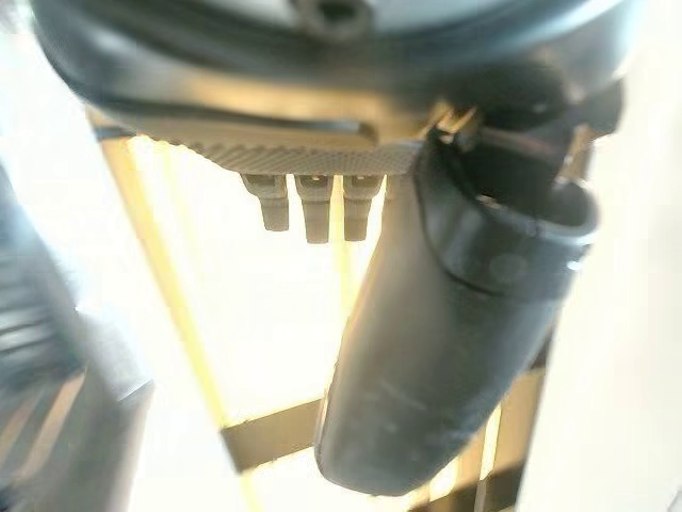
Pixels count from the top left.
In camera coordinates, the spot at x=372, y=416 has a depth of 2.9 inches.
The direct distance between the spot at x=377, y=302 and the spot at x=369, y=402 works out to 1.0 inches.
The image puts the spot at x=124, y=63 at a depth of 1.8 inches.
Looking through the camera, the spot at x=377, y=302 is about 2.6 inches away.
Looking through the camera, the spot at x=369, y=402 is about 2.9 inches away.
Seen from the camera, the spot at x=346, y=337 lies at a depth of 3.0 inches.
